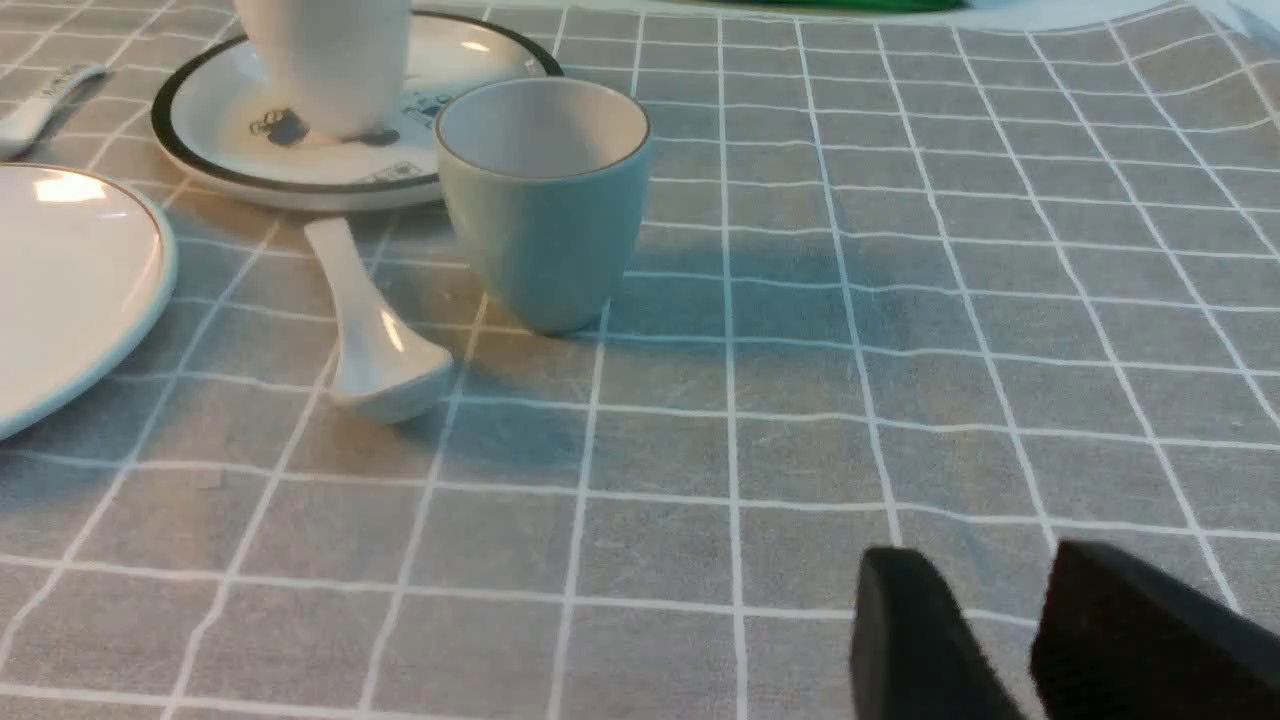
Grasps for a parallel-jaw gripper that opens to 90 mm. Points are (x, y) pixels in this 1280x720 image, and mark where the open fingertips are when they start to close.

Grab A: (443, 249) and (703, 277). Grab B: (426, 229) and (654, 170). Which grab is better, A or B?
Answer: B

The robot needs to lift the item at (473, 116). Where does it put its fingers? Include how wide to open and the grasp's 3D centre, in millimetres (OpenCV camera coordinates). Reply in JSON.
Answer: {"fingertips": [[418, 201], [670, 197]], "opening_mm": 90, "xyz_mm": [-40, -64, 327]}

